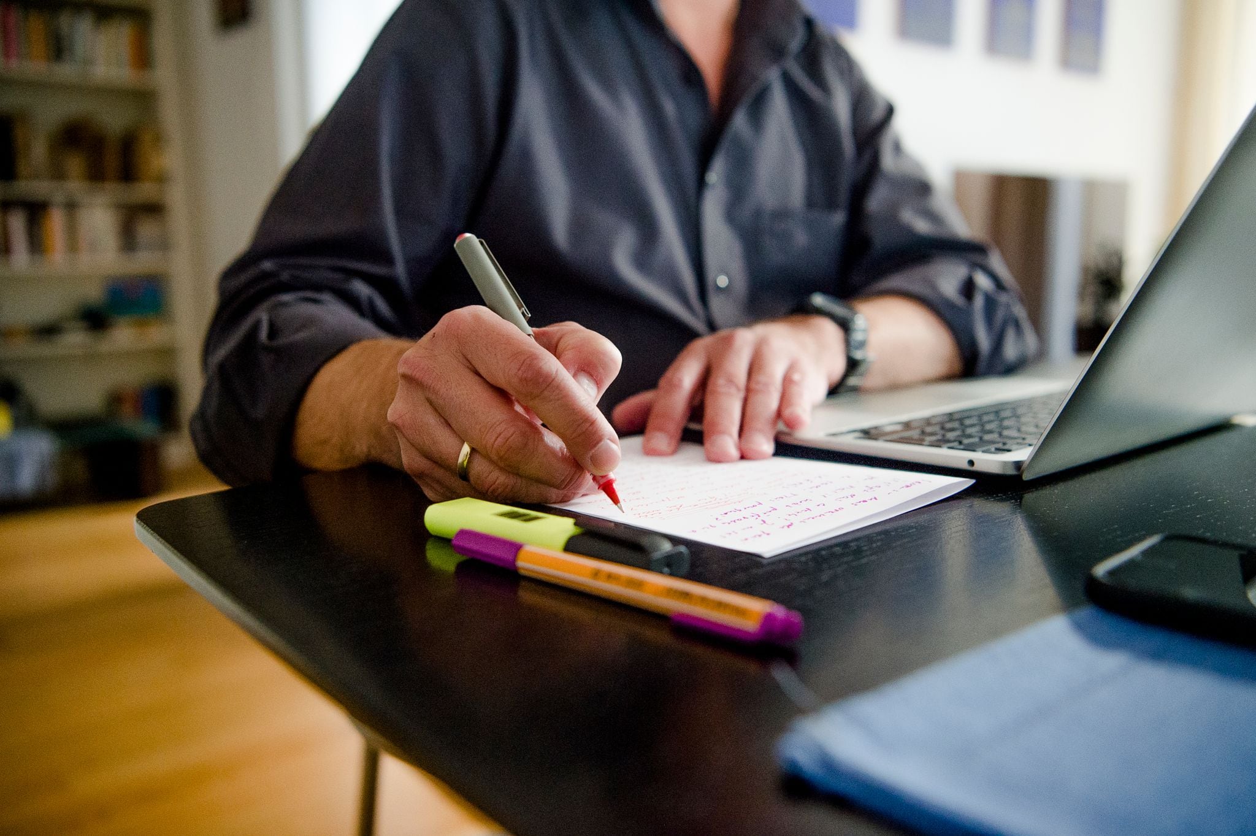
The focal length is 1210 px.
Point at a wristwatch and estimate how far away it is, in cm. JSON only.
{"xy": [852, 333], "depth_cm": 70.6}
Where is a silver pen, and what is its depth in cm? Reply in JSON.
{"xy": [509, 313], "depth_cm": 49.5}
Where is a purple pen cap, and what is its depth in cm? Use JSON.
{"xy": [764, 634], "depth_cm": 33.1}
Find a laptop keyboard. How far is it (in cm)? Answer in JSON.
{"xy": [975, 427], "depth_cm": 56.2}
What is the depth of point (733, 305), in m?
0.86
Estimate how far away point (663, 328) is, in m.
0.80
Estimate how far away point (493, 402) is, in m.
0.45
